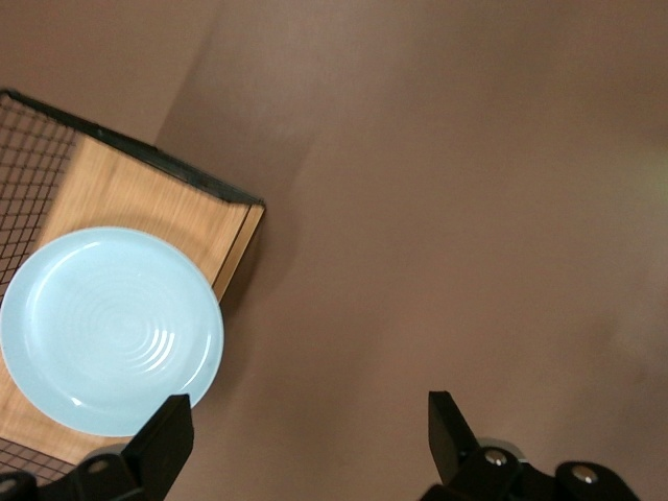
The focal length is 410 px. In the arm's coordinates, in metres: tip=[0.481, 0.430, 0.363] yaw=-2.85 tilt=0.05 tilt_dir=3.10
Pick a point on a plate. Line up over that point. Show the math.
Plate: pixel (112, 320)
Spot straight below the gripper: (312, 260)
Error right in the picture ≈ -0.174 m
Error up in the picture ≈ -0.022 m
Picture right, in the arm's axes = (cos(yaw), sin(yaw)) = (cos(-2.85), sin(-2.85)) = (-0.958, -0.287)
Picture up, in the arm's axes = (-sin(yaw), cos(yaw)) = (0.287, -0.958)
Move = error right × picture right + error up × picture up = -0.174 × (-0.958, -0.287) + (-0.022) × (0.287, -0.958) = (0.160, 0.071) m
New position = tip + move = (0.481, 0.430) + (0.160, 0.071) = (0.641, 0.501) m
Length of the move = √(0.160² + 0.071²) = 0.175 m
Lined up before the move (within 0.02 m)? 0.175 ≥ 0.02, so no
